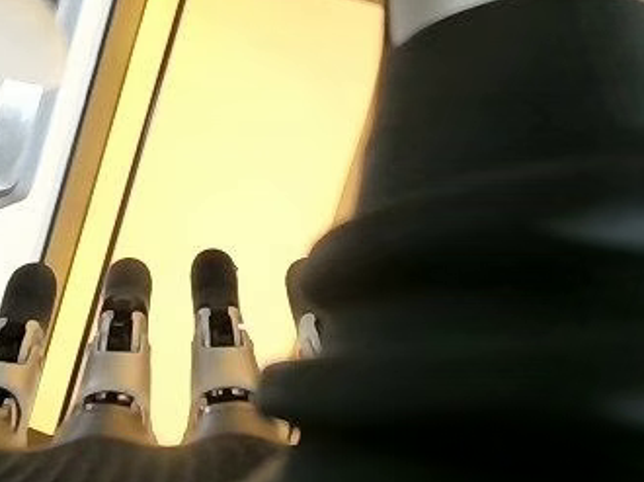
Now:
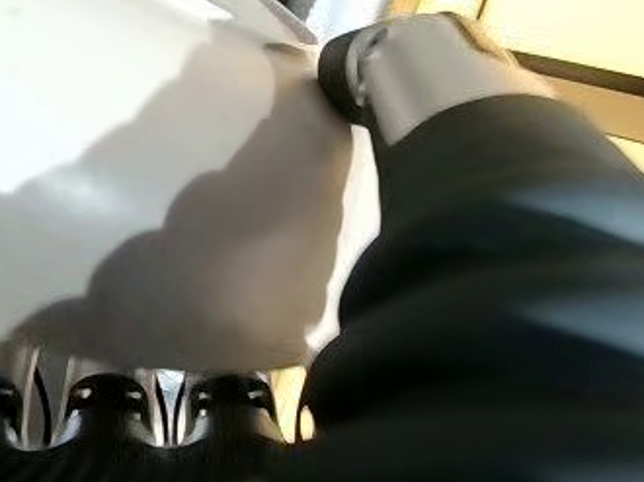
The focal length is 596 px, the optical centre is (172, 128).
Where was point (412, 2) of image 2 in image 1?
out of view
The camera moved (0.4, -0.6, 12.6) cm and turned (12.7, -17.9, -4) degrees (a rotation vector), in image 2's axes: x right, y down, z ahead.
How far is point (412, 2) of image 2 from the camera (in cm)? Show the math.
In image 1: out of view, so can't triangulate
Estimated depth ≈ 43.3 cm
